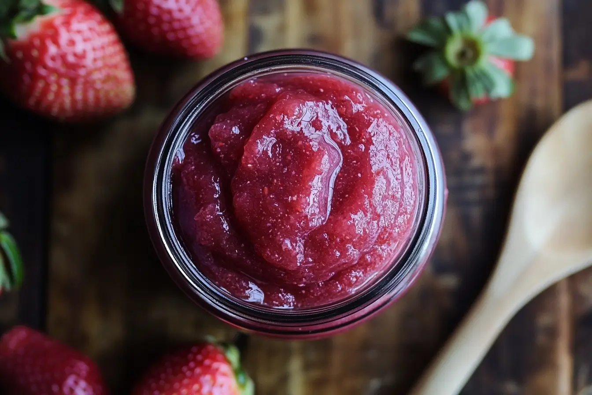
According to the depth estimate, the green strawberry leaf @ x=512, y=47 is 30 cm from the camera.
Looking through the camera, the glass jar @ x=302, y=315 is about 25 cm away.
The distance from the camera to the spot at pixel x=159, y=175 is 25 cm.
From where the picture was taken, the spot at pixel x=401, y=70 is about 31 cm away.
